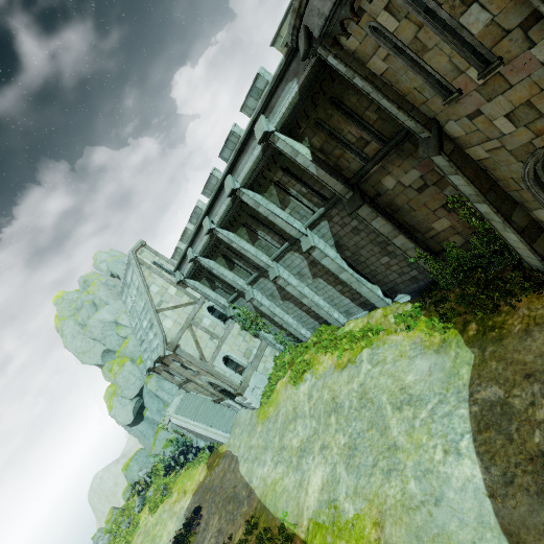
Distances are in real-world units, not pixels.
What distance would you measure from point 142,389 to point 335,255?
1120 inches

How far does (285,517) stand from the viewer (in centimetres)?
1456

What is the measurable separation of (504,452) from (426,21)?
32.6 feet

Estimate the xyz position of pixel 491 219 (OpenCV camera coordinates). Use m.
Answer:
(6.57, -1.59, 9.82)

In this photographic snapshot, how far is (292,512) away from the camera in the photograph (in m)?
14.3

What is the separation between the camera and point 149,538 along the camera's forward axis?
2627 centimetres

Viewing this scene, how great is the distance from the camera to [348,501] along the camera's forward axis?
452 inches

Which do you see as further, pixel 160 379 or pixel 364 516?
pixel 160 379

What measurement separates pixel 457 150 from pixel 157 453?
126ft

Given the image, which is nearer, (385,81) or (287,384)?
(385,81)

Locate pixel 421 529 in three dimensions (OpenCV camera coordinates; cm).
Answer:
(380, 652, 895)

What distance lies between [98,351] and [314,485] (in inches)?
1231

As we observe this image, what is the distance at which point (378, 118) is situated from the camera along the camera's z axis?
35.2 ft

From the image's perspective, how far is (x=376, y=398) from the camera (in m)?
13.1

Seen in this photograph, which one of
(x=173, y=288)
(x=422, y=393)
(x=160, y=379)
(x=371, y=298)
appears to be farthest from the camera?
(x=160, y=379)

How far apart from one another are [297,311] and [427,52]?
16.4m

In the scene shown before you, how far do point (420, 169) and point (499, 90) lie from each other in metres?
4.65

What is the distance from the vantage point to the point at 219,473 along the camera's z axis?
23.4 meters

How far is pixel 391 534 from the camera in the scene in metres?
9.52

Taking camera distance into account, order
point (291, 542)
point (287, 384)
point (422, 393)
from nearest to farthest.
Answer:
point (422, 393) < point (291, 542) < point (287, 384)

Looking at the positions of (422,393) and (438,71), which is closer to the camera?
(438,71)

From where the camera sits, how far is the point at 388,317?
51.8 ft

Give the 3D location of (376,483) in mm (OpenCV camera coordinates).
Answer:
(3254, 6550, 10864)
